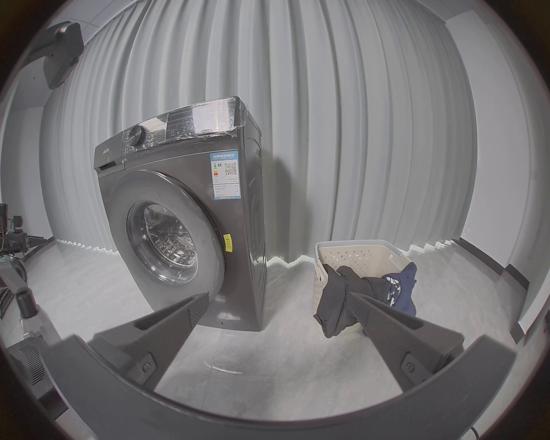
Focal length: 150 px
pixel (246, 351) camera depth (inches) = 19.1
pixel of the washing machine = (183, 223)
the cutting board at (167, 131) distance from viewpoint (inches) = No cutting board in this image
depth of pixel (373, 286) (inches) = 15.4
